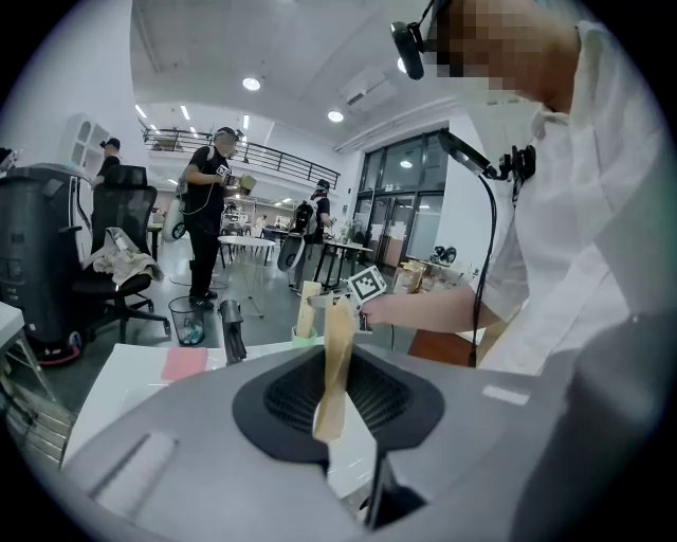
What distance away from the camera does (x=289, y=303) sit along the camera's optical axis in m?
1.770

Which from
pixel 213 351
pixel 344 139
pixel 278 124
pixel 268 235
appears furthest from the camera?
pixel 344 139

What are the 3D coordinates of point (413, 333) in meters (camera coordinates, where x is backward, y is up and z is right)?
(-1.669, -0.752, 0.892)

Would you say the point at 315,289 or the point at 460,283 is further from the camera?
the point at 460,283

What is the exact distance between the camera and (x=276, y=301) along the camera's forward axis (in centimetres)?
174.5

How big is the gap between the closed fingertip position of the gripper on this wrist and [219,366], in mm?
398

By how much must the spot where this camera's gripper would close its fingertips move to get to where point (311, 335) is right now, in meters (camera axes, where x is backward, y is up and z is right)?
(-0.309, -0.129, -0.075)

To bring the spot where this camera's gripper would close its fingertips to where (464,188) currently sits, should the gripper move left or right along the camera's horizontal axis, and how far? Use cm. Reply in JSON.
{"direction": "right", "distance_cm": 274.8}

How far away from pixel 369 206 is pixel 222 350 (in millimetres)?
5998

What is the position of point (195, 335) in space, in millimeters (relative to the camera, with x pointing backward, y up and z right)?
(-824, -445, -948)

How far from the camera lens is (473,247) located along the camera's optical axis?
258.7cm

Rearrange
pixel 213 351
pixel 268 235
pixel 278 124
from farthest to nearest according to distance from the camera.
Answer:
pixel 278 124, pixel 268 235, pixel 213 351

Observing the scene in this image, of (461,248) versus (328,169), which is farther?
(328,169)

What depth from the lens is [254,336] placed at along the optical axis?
1103 mm

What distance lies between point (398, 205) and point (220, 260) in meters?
4.901

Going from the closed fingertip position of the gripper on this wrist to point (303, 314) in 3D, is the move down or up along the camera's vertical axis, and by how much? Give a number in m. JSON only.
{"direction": "down", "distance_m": 0.071}

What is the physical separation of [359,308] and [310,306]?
13.2 cm

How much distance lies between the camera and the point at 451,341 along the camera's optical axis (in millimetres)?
805

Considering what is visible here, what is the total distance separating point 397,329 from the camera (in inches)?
67.63

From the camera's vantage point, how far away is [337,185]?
6.663 m

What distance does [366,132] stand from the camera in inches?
178.87

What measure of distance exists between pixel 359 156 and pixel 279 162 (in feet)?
10.200

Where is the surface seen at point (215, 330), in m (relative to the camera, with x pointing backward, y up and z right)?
(-1.007, -0.473, -0.922)

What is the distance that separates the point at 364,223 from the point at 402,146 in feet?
10.018

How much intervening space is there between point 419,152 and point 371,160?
6.946ft

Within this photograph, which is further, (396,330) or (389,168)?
(389,168)

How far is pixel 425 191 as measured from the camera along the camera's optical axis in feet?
12.189
